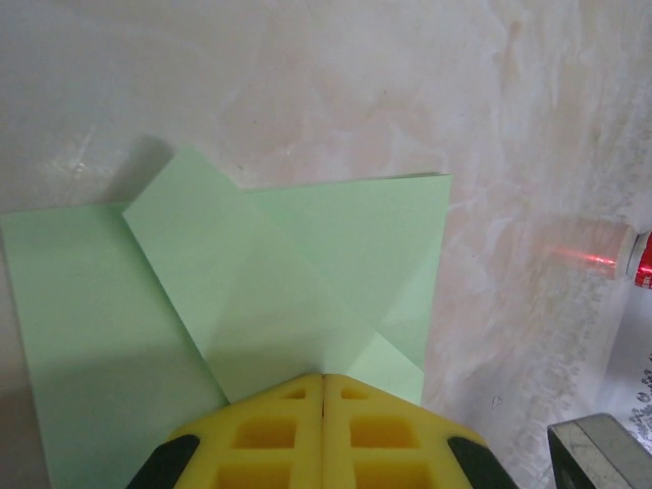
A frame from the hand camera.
How far into the scene is the red can at (642, 267), counting from the camera, in inches? Roughly is fine. 17 inches
Is the camera more than 2 inches away from the marbled table at (306, 71)? yes
How far is it from the surface at (450, 22) over to the marbled table at (306, 71), in inches? Roughly is fine. 2 inches
I'd like the distance from the camera to the surface at (377, 207). I need it in inches. Roughly is fine. 4 inches
The surface at (552, 236) is how far from the red can at (642, 267), in inches? Roughly is fine. 12 inches
is the surface at (382, 189) more distant from the lens than the surface at (597, 194) no
